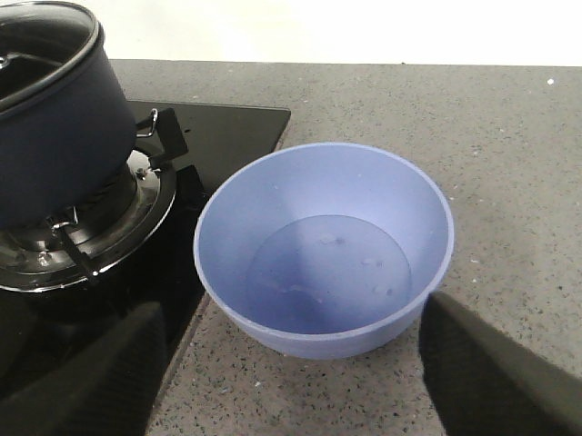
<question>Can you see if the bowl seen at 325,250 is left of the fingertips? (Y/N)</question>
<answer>N.</answer>
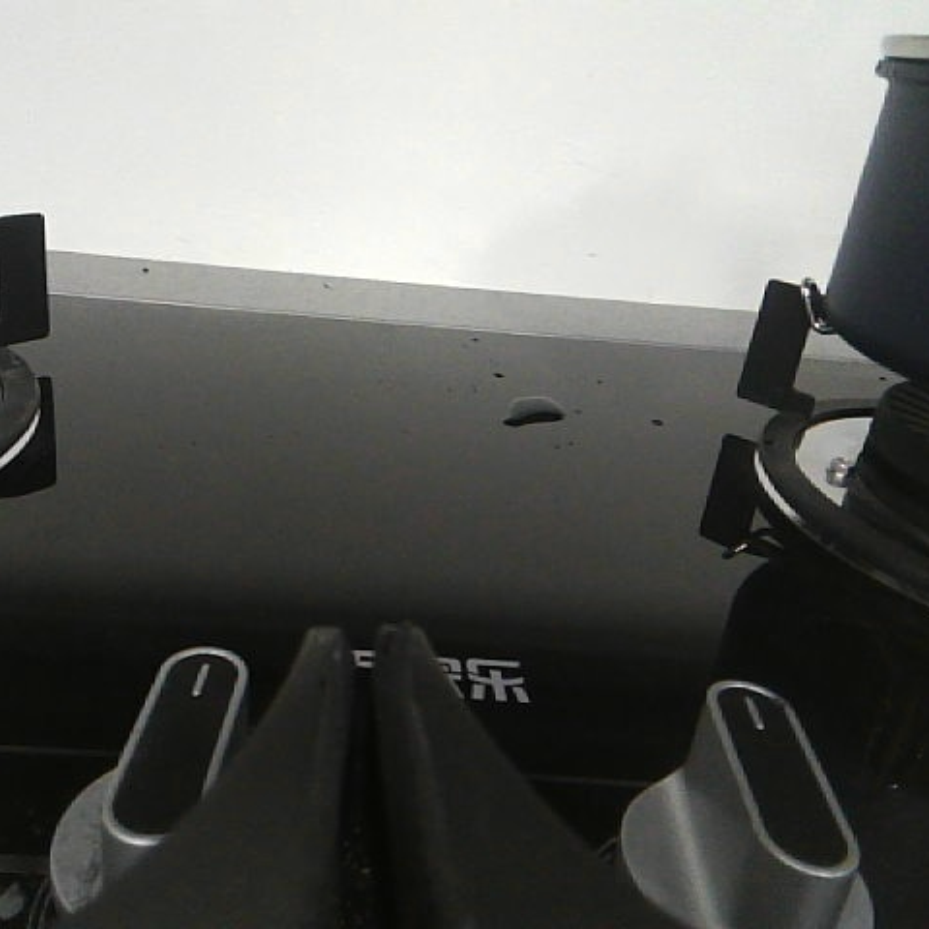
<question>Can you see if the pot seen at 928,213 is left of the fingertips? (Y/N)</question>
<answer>N.</answer>
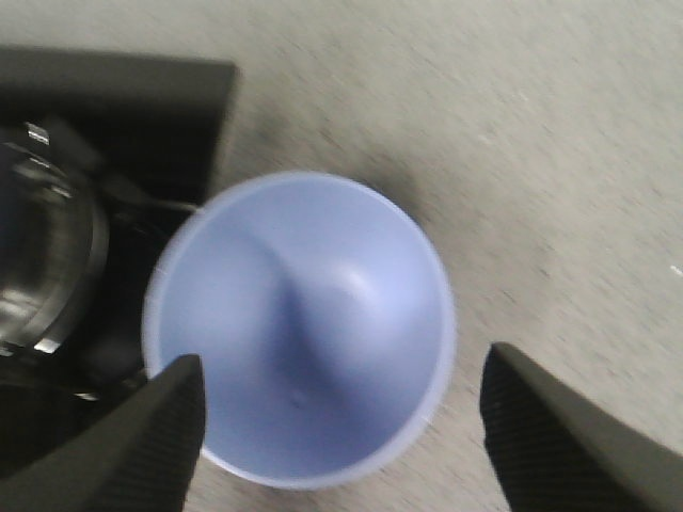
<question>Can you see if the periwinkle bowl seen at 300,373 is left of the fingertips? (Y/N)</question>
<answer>Y.</answer>
